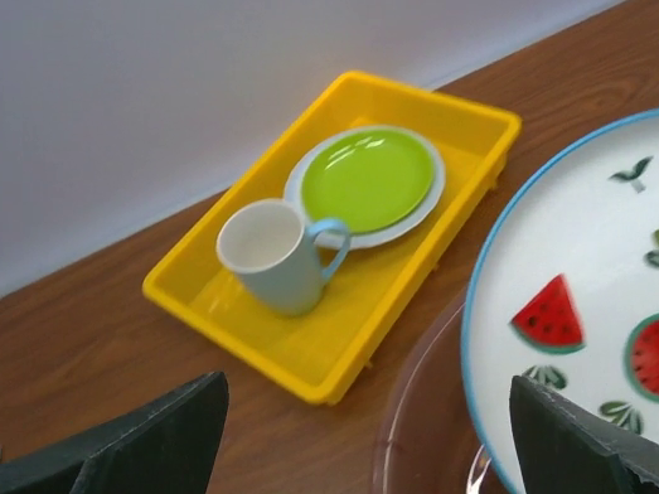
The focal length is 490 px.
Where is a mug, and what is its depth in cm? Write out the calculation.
Pixel: (266, 245)
Edges: (230, 219), (329, 278)
Size in the image = √((329 - 230)² + (278 - 219)²) = 115 px
Actual size ≈ 11.1 cm
Distance from the camera = focal length · actual size / size in the image = 490 · 11.1 / 115 = 47.3 cm
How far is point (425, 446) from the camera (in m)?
0.337
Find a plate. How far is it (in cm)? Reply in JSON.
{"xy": [625, 289], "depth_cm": 22.3}
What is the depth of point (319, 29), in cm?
57.3
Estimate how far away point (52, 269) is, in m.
0.622
